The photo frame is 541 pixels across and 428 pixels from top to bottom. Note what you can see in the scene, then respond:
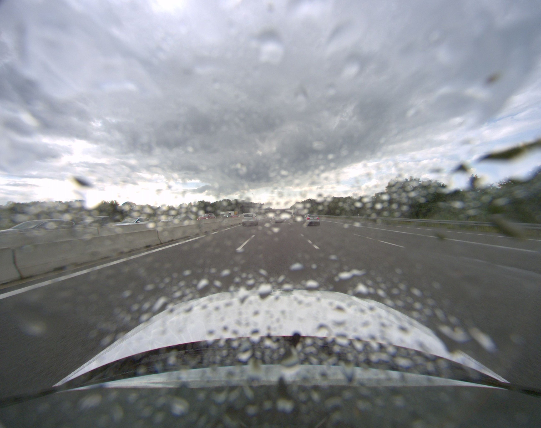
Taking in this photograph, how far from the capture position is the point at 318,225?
24.0 meters

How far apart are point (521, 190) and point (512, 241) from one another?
19.0m

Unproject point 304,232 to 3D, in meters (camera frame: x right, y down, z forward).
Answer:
(2.48, 1.56, 16.40)

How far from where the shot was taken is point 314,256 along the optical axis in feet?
23.2

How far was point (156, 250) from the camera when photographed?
884 centimetres

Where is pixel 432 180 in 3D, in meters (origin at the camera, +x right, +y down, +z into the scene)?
(41.86, -8.38, 53.42)

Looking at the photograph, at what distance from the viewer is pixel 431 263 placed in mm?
5981

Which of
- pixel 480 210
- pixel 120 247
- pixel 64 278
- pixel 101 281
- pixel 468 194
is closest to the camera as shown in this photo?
pixel 101 281

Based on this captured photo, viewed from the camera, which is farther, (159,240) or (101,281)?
(159,240)

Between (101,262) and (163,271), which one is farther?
(101,262)

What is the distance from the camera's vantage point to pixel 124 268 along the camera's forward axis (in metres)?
5.94

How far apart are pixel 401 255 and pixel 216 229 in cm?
1770

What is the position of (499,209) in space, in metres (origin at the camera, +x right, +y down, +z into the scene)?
(26.55, -0.38, 23.86)

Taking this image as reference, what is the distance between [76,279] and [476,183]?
66643 mm

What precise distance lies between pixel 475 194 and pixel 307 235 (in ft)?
157

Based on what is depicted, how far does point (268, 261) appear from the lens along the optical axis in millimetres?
6484

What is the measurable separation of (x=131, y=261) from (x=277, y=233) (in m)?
10.0

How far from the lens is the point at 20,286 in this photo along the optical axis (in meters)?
4.30

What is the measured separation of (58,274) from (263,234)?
10.7 meters

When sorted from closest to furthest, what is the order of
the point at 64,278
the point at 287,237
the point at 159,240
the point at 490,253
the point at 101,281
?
the point at 101,281 → the point at 64,278 → the point at 490,253 → the point at 159,240 → the point at 287,237

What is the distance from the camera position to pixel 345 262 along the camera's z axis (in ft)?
20.2

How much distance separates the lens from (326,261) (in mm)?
6305

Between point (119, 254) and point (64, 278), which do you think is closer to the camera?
point (64, 278)
